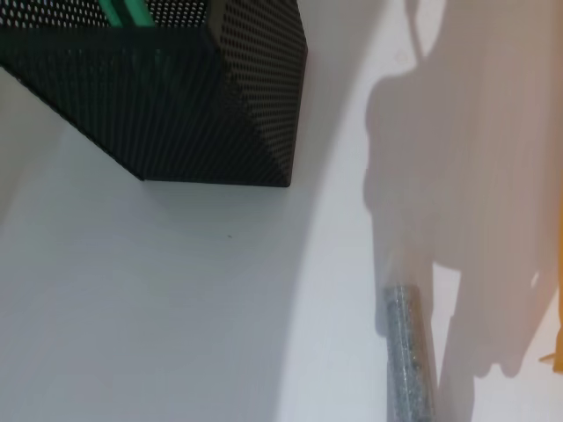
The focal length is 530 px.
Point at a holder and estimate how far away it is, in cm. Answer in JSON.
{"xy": [177, 97], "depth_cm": 16.2}
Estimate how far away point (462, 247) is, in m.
0.205
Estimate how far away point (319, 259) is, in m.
0.214
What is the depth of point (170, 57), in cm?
14.1
